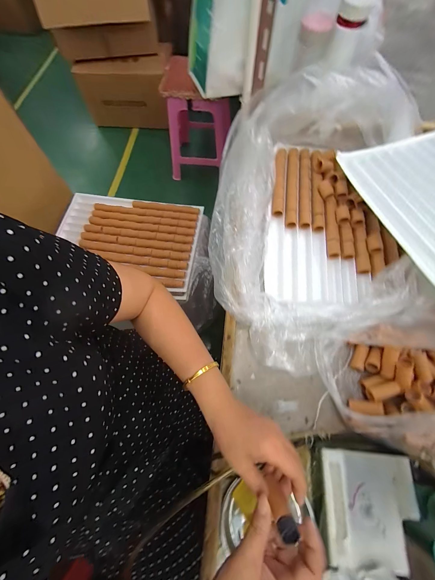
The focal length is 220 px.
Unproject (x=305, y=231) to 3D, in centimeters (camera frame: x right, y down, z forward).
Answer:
(19.7, -13.2, 50.4)

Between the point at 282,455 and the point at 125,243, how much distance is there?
66.6cm

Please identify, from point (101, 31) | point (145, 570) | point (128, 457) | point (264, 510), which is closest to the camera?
point (264, 510)

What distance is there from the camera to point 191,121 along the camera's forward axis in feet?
4.963

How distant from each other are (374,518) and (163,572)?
1.121 ft

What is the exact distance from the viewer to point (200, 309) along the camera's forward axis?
745 millimetres

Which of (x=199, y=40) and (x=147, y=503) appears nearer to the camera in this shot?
(x=147, y=503)

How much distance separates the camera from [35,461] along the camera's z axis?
163mm

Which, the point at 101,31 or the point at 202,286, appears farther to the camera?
the point at 101,31

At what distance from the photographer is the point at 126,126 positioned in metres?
1.726

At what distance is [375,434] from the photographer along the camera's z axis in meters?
0.348

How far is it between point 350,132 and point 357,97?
0.113 metres

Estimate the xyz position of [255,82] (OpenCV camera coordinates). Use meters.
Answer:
(0.090, -0.486, 0.526)

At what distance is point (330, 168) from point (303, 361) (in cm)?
46.2

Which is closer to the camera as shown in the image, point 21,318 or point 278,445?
point 21,318

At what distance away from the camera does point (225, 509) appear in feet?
1.072

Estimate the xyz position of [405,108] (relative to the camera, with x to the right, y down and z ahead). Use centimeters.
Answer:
(41.4, -40.0, 49.6)

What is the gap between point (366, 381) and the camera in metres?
0.388

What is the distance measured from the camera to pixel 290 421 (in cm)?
38.3

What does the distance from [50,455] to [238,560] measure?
204 mm

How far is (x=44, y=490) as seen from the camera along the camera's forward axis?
0.528 ft

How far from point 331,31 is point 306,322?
0.591 metres

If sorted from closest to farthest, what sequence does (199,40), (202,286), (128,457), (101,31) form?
(128,457) < (199,40) < (202,286) < (101,31)
